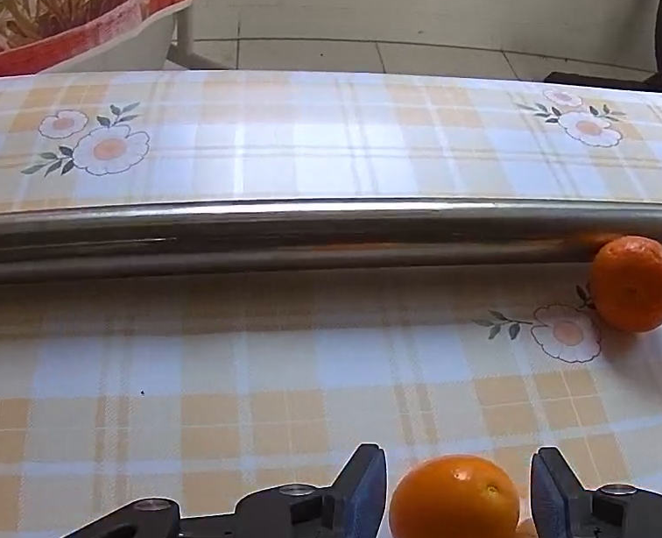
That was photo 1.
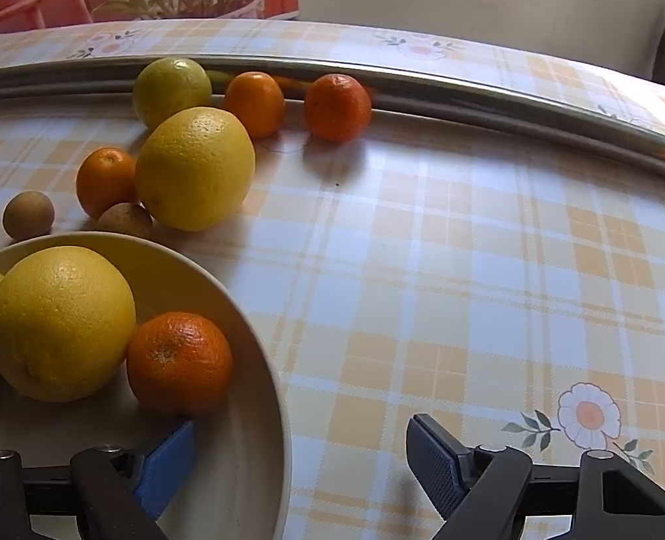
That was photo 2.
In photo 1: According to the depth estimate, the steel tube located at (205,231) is 24.4 cm from the camera.
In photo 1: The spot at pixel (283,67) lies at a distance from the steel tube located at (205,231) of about 111.7 cm.
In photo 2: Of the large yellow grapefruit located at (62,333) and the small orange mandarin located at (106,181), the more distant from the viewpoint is the small orange mandarin.
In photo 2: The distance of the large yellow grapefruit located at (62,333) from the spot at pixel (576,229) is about 24.7 cm.
